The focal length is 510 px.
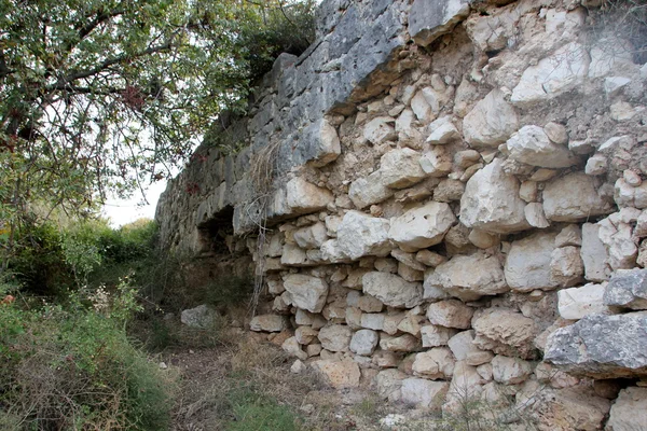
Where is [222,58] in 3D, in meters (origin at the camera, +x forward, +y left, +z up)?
(5.07, 1.00, 1.56)

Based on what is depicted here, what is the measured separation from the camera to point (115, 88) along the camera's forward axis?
481 centimetres

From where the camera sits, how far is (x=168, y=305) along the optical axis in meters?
5.73

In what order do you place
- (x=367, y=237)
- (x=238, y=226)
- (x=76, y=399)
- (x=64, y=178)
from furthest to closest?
(x=238, y=226) → (x=64, y=178) → (x=367, y=237) → (x=76, y=399)

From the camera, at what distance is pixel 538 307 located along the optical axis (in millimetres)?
2664

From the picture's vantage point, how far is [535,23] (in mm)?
2627

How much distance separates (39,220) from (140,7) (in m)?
2.29

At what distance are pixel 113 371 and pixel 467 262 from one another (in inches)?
86.4

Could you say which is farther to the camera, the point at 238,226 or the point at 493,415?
the point at 238,226

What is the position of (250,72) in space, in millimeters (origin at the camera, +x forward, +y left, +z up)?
(5188, 741, 1455)

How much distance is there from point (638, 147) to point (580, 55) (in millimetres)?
542

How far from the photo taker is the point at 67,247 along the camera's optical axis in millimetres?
3811

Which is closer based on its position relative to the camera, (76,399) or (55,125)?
(76,399)

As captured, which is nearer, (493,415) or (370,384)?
(493,415)

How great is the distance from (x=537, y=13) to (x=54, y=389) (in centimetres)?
330

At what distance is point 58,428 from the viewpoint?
9.12ft

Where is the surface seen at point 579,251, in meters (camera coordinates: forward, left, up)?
(2.45, -1.23, -0.17)

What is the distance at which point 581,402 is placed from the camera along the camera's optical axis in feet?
7.43

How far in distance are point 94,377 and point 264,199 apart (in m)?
2.09

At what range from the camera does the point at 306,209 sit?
163 inches

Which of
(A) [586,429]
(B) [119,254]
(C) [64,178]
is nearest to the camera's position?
(A) [586,429]

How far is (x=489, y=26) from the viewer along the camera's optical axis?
2.81 metres

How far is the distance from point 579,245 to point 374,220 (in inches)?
54.1
